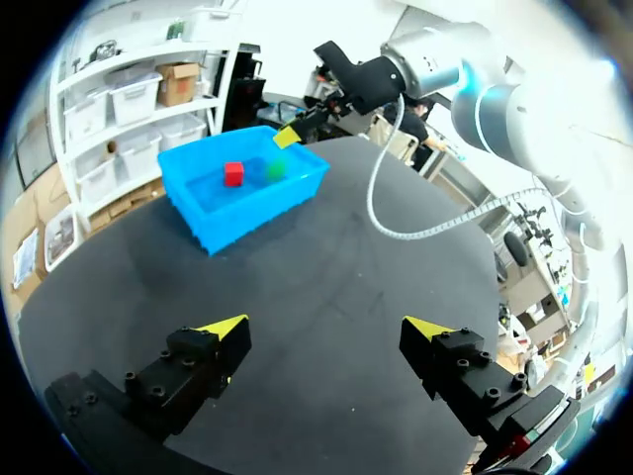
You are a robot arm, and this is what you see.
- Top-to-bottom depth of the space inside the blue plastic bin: 0.069 metres
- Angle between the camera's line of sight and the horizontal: 45°
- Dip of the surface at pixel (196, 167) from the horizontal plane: 86°
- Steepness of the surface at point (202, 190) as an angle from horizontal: 2°
